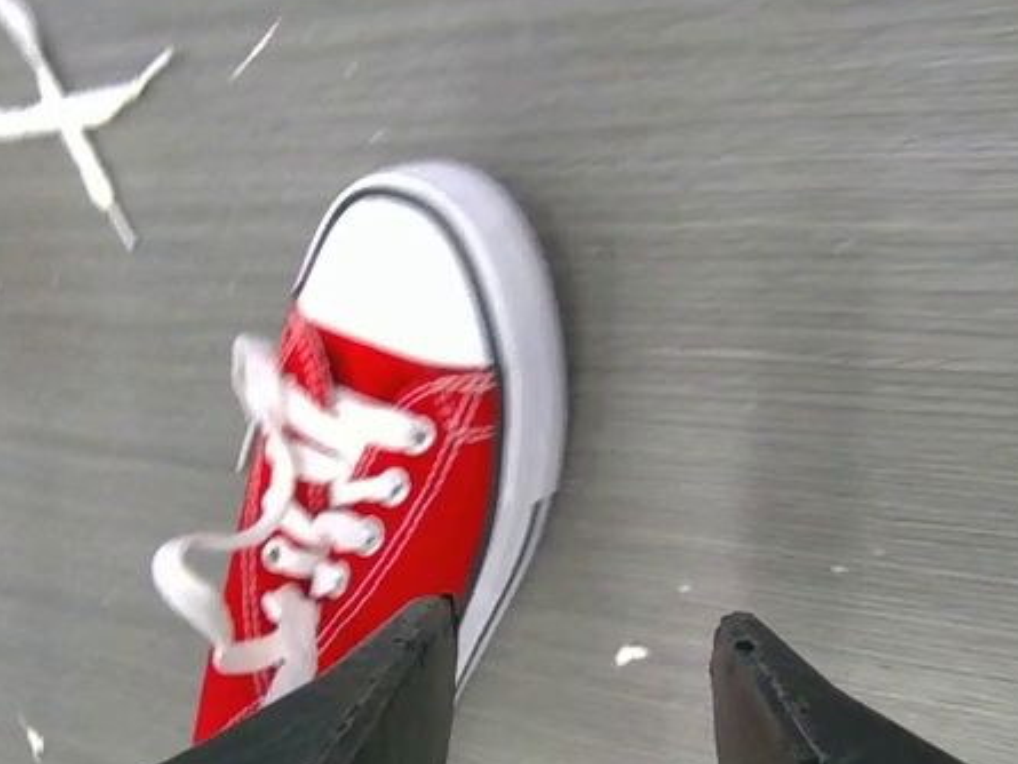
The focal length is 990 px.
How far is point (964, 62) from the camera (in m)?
0.246
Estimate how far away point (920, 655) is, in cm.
26.3
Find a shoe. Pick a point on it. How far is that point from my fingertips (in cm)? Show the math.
Where the fingertips would meet: pixel (577, 634), depth ≈ 14.9 cm
Shoe: pixel (401, 399), depth ≈ 27.2 cm
Forward = object depth - fingertip depth = 27.2 - 14.9 = 12.3 cm
Right of the fingertips ≈ -5.1 cm
Down from the fingertips ≈ -5.1 cm
Straight-line distance = sqrt(forward^2 + right^2 + down^2) = sqrt(12.3^2 + (-5.1)^2 + (-5.1)^2) = 14.3 cm
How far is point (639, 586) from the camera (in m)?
0.295
